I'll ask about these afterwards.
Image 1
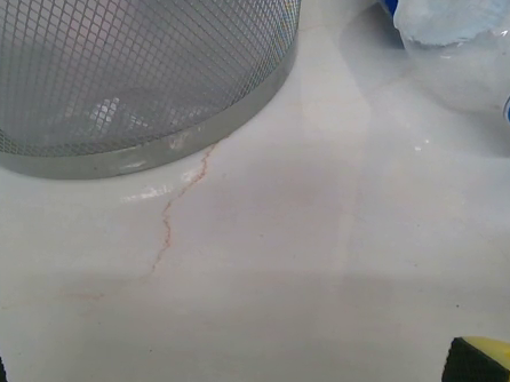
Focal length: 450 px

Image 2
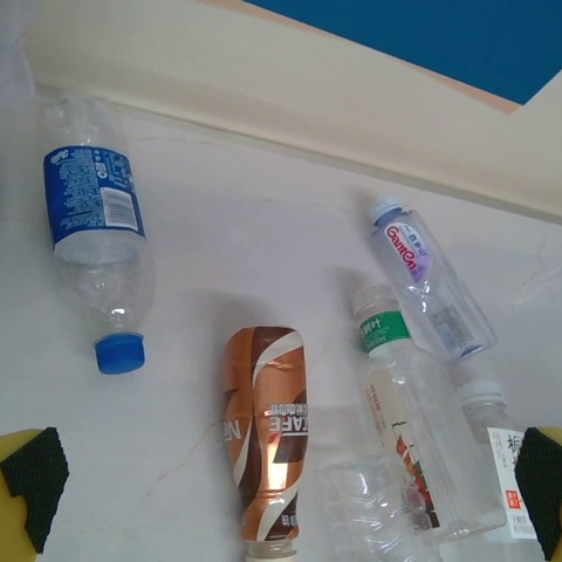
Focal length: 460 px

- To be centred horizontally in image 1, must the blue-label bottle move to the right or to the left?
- Left
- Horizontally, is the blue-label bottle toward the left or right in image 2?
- Left
